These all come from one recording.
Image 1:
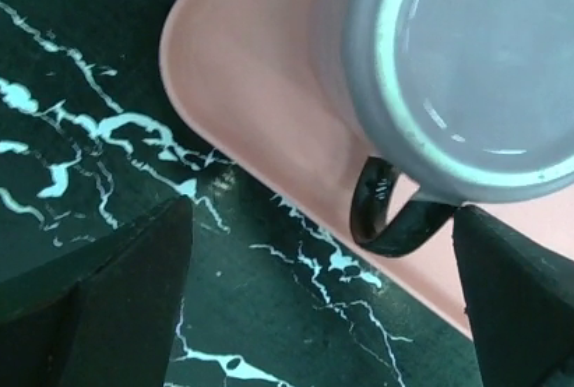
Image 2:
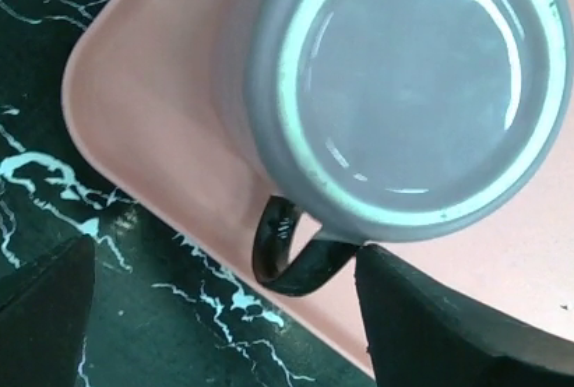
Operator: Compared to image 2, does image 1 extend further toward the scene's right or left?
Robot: Left
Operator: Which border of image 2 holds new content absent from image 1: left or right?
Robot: Right
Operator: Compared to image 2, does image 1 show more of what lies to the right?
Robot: No
